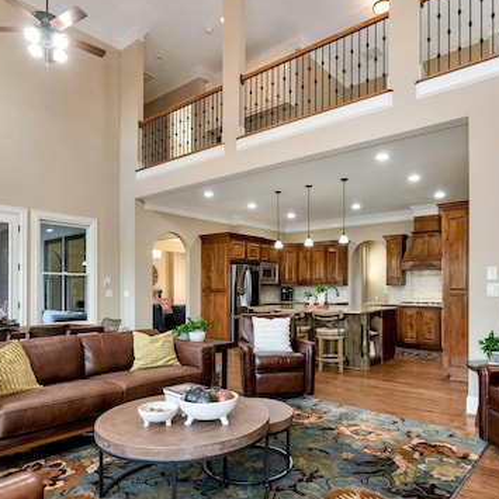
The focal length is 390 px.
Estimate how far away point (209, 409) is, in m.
2.219
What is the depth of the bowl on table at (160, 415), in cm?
222.5
